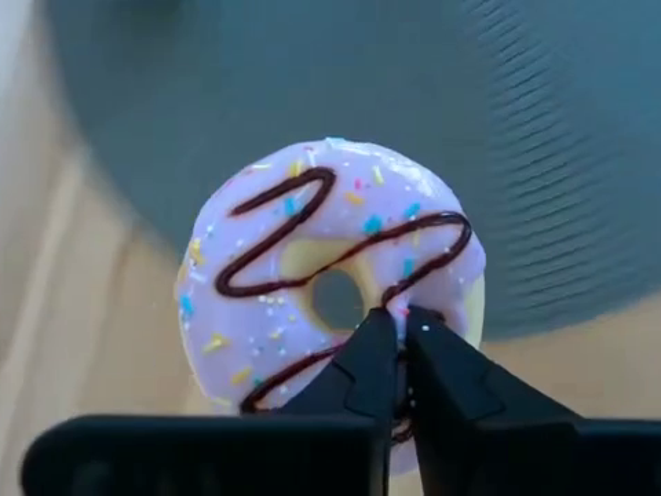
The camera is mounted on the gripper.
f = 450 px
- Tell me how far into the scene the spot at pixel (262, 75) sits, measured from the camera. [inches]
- 8.0in
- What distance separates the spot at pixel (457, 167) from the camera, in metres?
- 0.178m
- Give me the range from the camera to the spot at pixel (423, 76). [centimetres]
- 18.6cm
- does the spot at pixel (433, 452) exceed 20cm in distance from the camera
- No
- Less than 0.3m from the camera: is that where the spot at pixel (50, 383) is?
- Yes
